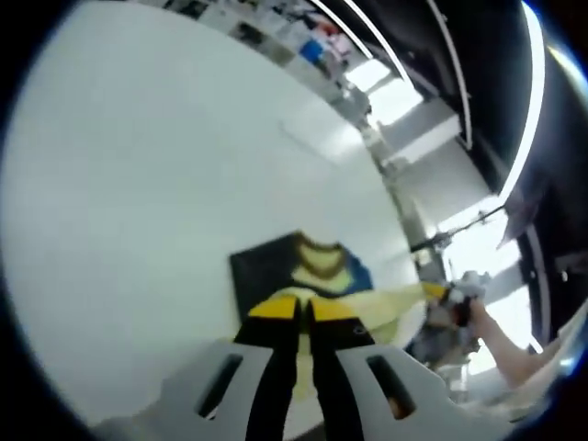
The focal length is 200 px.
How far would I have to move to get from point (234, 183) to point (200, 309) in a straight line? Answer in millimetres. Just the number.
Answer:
176
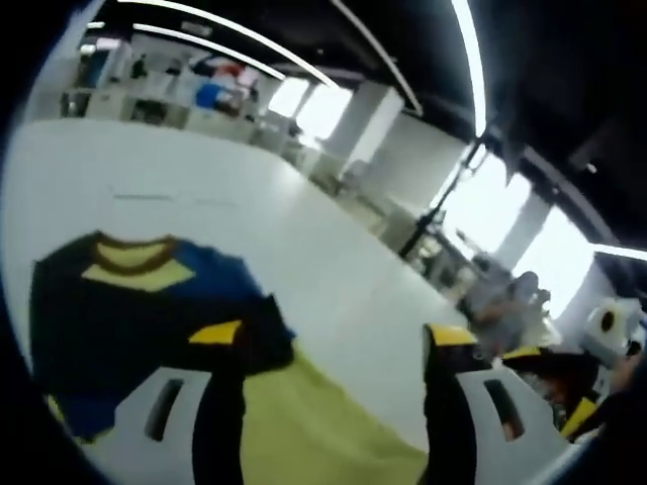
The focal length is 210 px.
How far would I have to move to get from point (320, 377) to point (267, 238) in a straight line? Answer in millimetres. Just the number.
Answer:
269
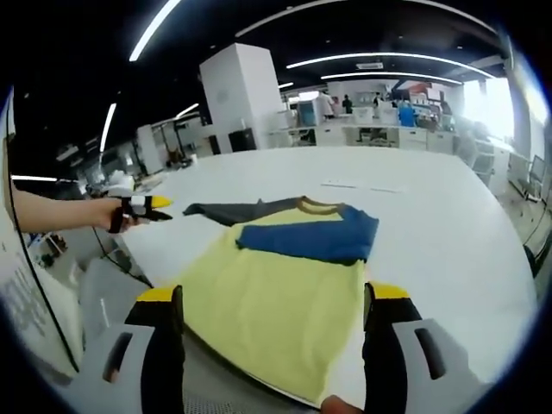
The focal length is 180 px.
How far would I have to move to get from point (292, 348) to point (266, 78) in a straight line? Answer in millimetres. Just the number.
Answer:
3803
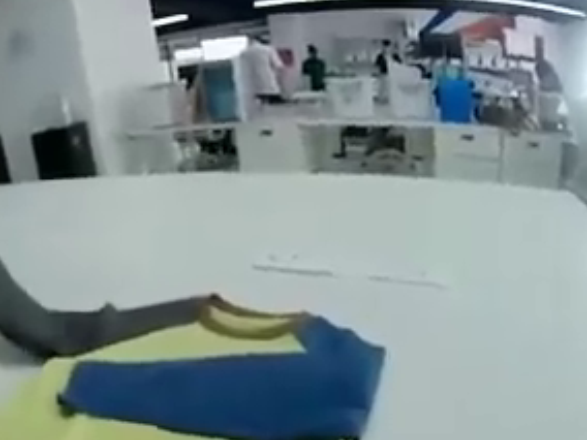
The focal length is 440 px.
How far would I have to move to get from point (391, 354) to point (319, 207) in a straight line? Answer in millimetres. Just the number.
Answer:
511
